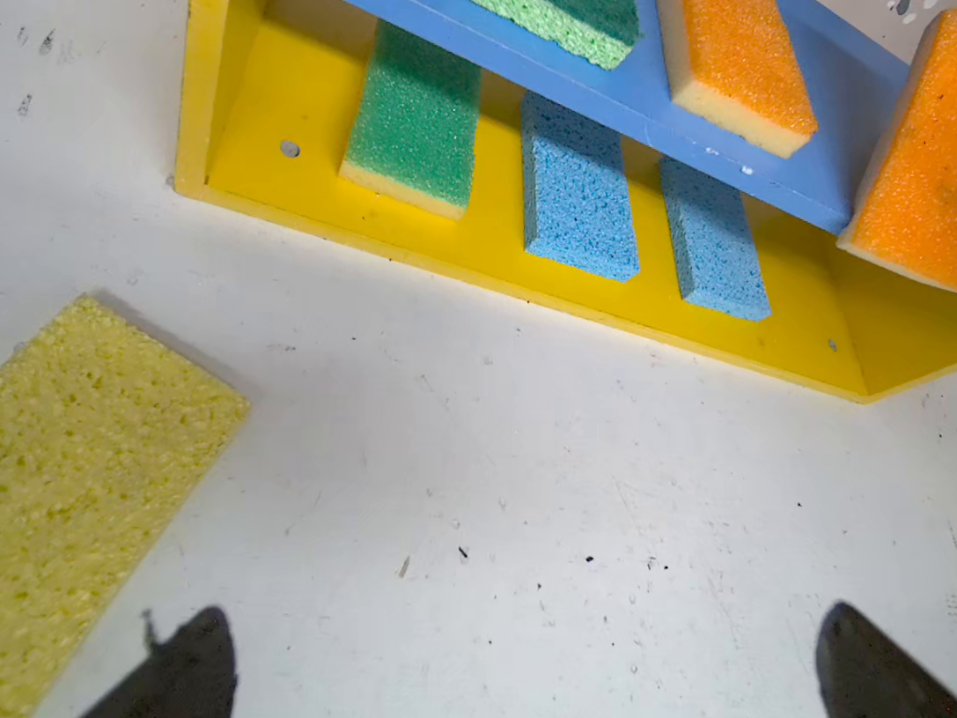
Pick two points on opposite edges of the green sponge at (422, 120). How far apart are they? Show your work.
Actual size ≈ 6.5 cm
Edges: (360, 105), (474, 134)
Size in pixels = √((474 − 360)² + (134 − 105)²) = 118 px
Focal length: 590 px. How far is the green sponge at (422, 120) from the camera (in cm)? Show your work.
Distance = focal length × actual size ÷ size in pixels = 590 × 6.5 ÷ 118 = 32.5 cm
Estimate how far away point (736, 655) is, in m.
0.323
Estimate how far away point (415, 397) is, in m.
0.296
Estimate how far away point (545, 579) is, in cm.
28.8
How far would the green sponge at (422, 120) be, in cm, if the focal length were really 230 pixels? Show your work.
Distance = focal length × actual size ÷ size in pixels = 230 × 6.5 ÷ 118 = 12.7 cm
